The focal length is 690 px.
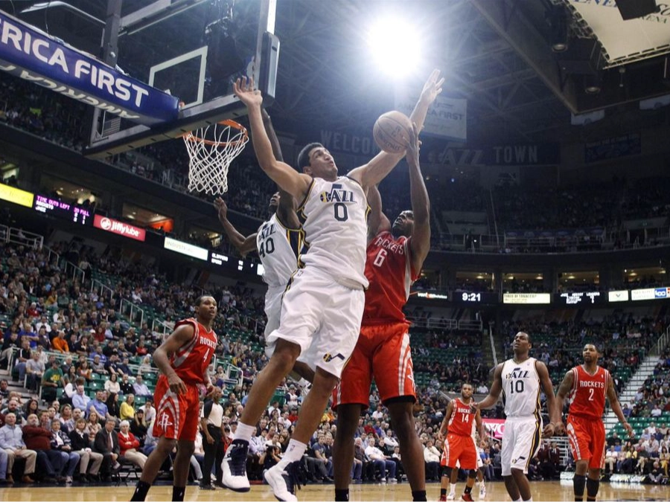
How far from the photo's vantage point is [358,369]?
4540mm

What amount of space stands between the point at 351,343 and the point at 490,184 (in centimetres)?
3667

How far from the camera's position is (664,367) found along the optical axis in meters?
28.9

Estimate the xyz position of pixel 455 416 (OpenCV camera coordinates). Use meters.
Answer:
(1.96, 2.67, 11.19)

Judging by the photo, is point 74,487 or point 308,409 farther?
point 74,487

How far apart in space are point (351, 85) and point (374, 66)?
257 cm

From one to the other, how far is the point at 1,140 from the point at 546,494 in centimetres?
2090

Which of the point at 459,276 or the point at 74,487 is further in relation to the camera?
the point at 459,276

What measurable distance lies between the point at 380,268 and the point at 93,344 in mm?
13366

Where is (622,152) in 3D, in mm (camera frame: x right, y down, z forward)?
(15259, -5251, 36773)

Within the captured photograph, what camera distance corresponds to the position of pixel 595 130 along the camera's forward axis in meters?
37.2

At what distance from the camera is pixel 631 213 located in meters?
35.5

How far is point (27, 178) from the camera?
1007 inches

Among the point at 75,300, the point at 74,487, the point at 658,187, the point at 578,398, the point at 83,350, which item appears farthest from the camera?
the point at 658,187

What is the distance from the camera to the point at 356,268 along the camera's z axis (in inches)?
160

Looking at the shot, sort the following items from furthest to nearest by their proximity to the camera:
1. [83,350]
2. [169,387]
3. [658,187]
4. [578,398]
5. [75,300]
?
[658,187] → [75,300] → [83,350] → [578,398] → [169,387]

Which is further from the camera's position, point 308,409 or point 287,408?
point 287,408

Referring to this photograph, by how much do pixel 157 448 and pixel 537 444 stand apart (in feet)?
13.1

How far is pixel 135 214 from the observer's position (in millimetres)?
30341

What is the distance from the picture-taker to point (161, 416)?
5.37 m

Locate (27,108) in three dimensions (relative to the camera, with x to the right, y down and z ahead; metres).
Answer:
(-10.96, -5.09, 24.53)

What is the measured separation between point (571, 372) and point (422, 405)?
691 inches

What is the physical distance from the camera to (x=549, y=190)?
126ft
